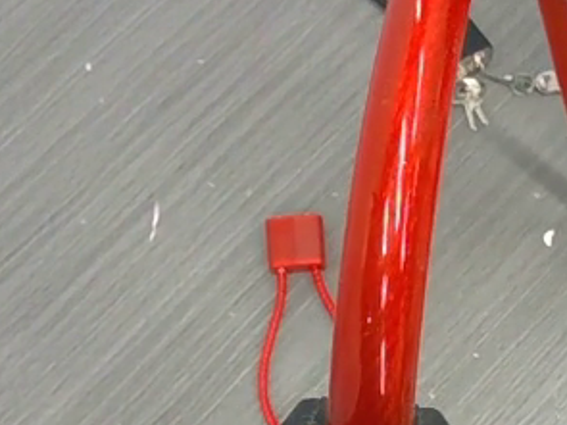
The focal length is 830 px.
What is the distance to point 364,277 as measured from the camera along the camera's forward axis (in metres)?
0.111

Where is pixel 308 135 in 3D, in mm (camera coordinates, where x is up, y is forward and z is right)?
(47, 535, 17)

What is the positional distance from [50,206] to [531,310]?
0.308 m

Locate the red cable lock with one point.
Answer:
(385, 212)

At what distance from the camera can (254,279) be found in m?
0.507

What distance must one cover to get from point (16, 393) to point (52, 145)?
163 mm

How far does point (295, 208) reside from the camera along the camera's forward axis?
0.519m

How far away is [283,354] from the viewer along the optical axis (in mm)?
486

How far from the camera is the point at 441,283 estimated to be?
1.584 ft

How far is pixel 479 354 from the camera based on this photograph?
0.463 m

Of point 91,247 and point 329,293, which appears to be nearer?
point 329,293

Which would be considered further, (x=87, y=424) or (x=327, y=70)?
(x=327, y=70)

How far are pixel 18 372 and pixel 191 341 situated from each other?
0.108 metres

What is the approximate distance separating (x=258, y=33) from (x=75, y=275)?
0.196 metres

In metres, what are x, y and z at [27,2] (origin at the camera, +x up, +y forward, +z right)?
(0.142, 0.614, -0.173)

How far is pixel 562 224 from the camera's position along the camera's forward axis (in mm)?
481

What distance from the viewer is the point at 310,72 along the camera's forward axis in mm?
551

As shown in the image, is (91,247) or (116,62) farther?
(116,62)
